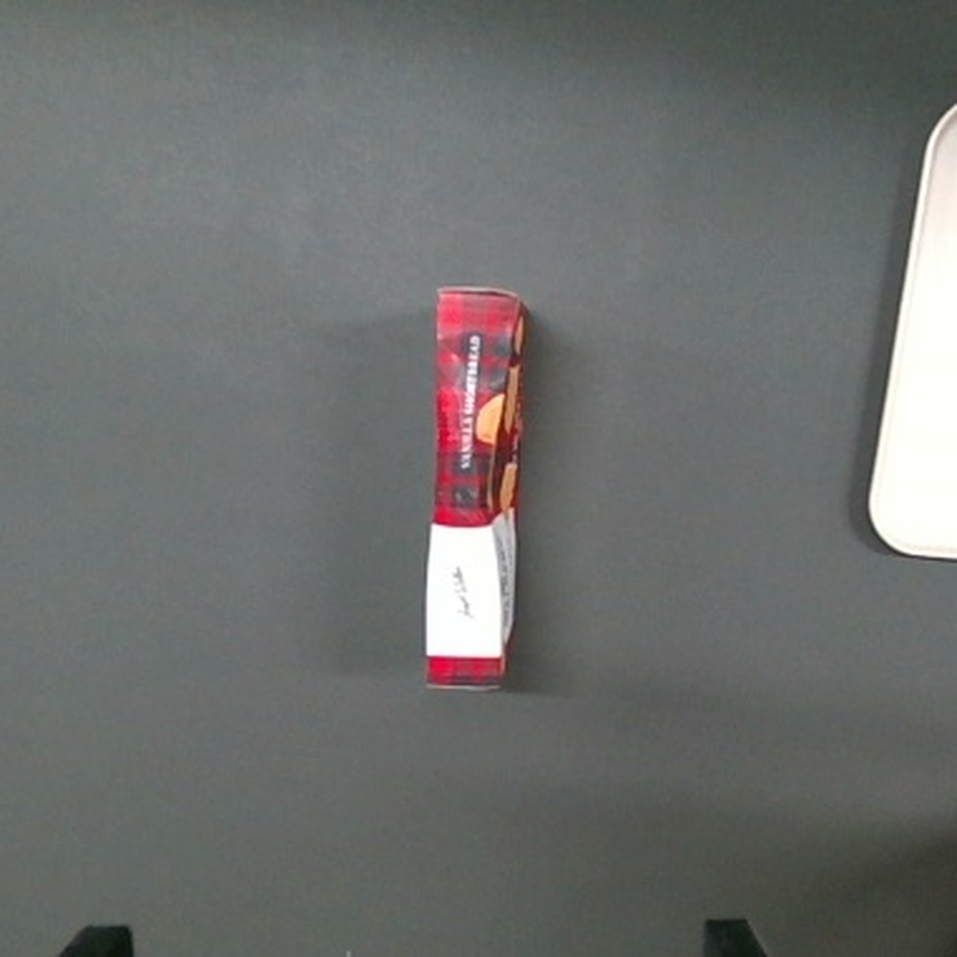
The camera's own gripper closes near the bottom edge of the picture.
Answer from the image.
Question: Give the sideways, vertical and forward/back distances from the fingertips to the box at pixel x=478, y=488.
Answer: 0.4 inches right, 2.3 inches up and 14.8 inches forward

